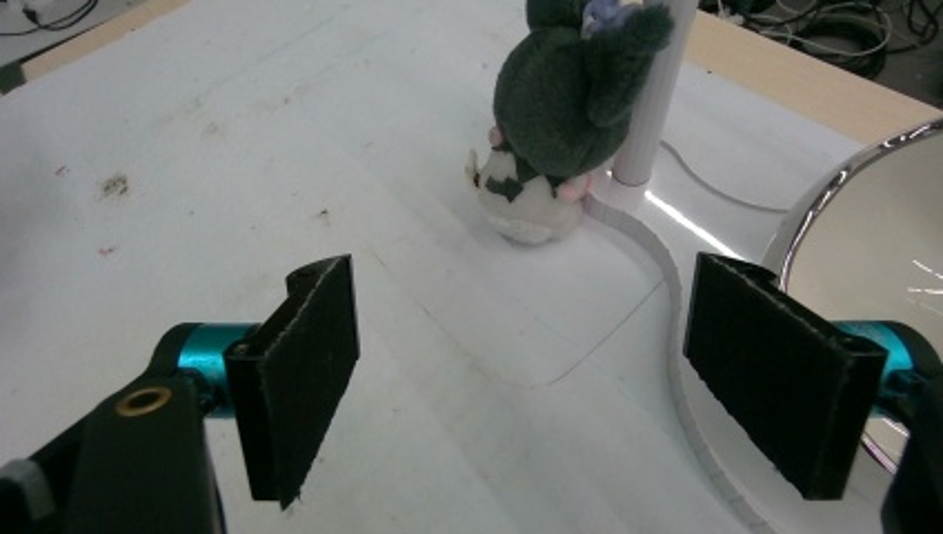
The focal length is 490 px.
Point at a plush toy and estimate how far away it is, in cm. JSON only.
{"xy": [574, 72], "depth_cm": 18.2}
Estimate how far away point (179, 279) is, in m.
0.275
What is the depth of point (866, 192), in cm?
17.4
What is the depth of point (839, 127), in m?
0.300
